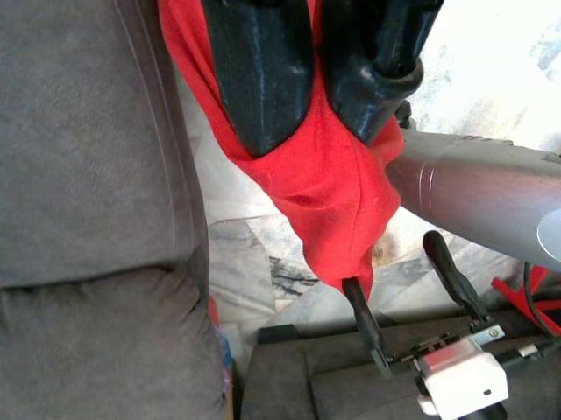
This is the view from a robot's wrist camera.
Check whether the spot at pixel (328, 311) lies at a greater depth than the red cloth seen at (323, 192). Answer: Yes
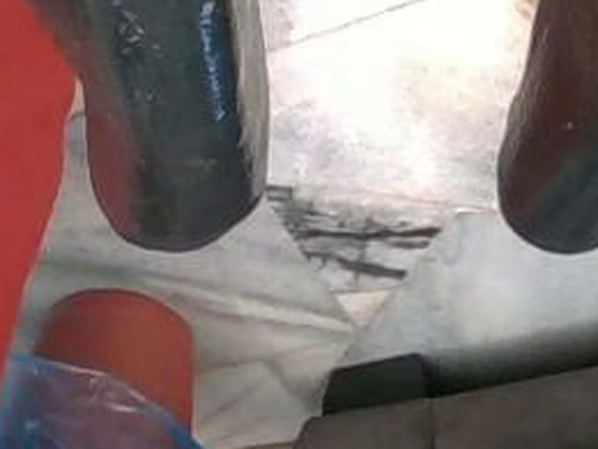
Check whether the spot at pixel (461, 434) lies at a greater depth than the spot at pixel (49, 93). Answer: Yes
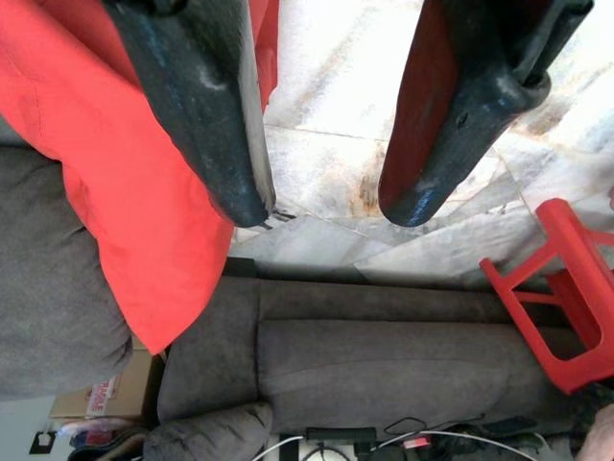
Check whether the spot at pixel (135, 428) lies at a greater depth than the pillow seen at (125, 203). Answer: Yes
